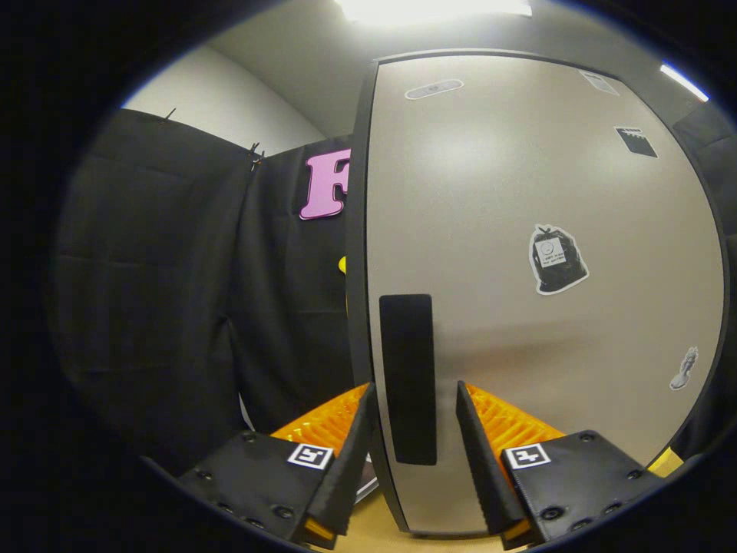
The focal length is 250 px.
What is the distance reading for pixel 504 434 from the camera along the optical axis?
7.2cm

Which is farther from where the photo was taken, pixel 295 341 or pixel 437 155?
pixel 295 341

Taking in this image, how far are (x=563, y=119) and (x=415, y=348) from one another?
268 mm

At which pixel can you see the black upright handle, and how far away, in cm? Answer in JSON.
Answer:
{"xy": [408, 376], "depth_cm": 15.0}

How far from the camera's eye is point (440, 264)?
0.17 meters

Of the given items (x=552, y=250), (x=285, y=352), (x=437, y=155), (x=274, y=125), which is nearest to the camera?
(x=552, y=250)

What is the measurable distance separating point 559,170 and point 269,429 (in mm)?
1216

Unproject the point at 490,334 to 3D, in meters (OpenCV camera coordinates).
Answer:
(0.085, 0.047, 0.152)

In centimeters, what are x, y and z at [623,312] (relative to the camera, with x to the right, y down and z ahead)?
(18.9, 3.0, 10.6)

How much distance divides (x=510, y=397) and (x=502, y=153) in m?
0.22

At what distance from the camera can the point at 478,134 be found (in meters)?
0.16

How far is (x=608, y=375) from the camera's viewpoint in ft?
0.35

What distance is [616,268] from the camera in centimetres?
11.2

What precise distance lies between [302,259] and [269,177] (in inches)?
20.94

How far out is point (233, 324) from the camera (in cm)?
87.8

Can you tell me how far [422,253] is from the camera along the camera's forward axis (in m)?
0.18

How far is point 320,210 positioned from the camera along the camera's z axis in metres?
0.87

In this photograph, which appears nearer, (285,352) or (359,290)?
(359,290)
